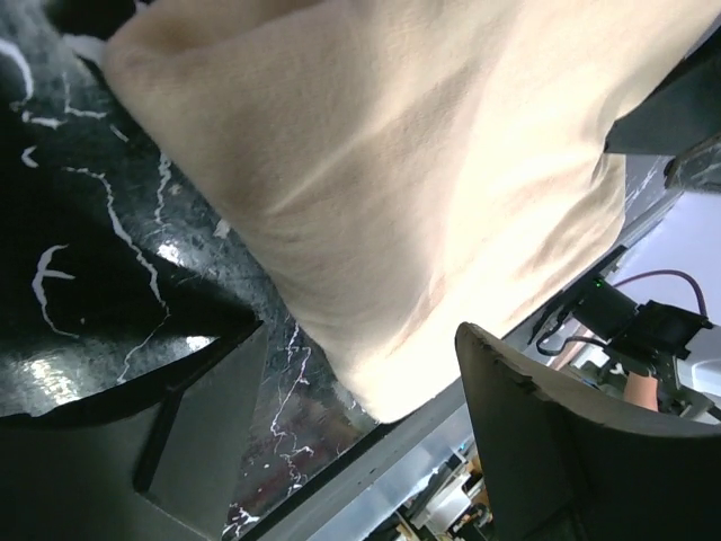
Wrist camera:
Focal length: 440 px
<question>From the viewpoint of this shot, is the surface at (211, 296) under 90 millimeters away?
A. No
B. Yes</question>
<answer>A</answer>
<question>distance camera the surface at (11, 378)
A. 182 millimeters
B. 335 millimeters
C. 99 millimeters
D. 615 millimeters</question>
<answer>C</answer>
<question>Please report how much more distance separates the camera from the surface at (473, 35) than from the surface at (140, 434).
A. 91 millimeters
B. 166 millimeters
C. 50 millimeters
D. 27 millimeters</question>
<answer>D</answer>
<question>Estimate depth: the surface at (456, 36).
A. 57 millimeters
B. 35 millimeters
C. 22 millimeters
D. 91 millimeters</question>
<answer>D</answer>
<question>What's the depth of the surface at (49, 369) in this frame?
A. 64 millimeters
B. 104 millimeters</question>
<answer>B</answer>
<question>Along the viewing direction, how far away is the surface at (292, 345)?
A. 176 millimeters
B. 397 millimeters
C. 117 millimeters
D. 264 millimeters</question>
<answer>A</answer>
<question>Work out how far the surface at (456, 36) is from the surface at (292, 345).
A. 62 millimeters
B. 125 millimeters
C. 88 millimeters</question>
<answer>B</answer>
